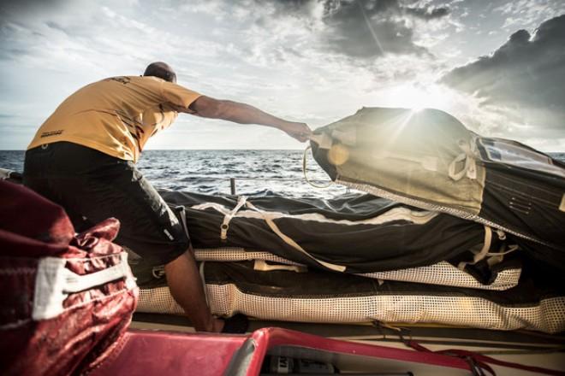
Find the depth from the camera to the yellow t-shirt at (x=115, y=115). About 148.7 centimetres from the camera.
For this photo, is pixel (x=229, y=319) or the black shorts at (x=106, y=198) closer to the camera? That would be the black shorts at (x=106, y=198).
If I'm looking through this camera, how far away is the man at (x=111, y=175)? 137.0 centimetres from the camera.
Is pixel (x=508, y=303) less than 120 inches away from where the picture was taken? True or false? true
